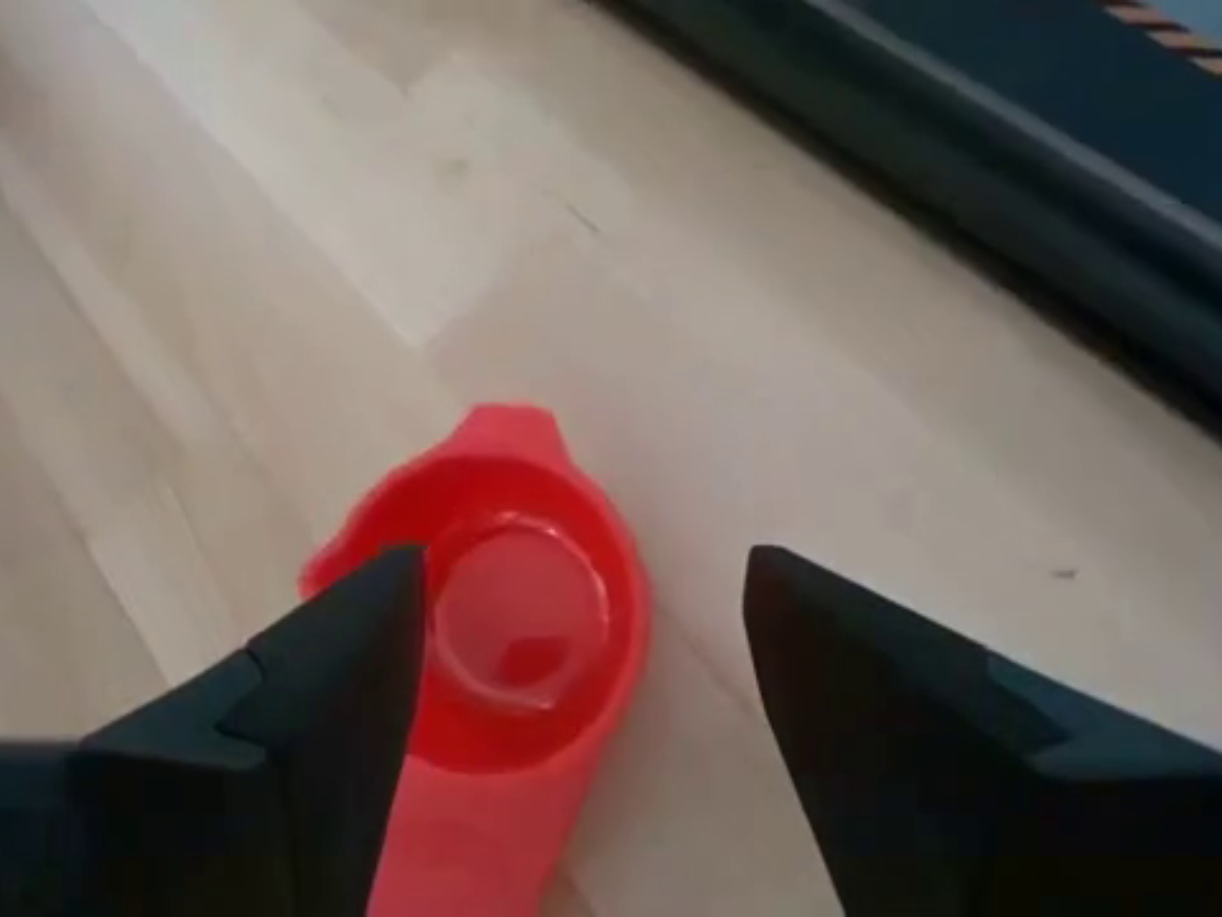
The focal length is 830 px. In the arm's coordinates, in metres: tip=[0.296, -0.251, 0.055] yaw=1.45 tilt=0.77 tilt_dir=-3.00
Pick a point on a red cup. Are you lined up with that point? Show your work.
Red cup: pixel (535, 574)
Going straight down, the gripper lands at: (626, 653)
Gap right in the picture ≈ -0.018 m
Gap up in the picture ≈ 0.016 m
Picture right, in the arm's axes = (cos(yaw), sin(yaw)) = (cos(1.45), sin(1.45)) = (0.121, 0.993)
Picture up, in the arm's axes = (-sin(yaw), cos(yaw)) = (-0.993, 0.121)
Move = gap right * picture right + gap up * picture up = -0.018 * (0.121, 0.993) + 0.016 * (-0.993, 0.121) = (-0.018, -0.016) m
Goal = tip + move = (0.296, -0.251) + (-0.018, -0.016) = (0.278, -0.267) m
Length of the move = sqrt((-0.018)^2 + (-0.016)^2) = 0.024 m
Lined up (within 0.02 m)? 0.024 >= 0.02, so no
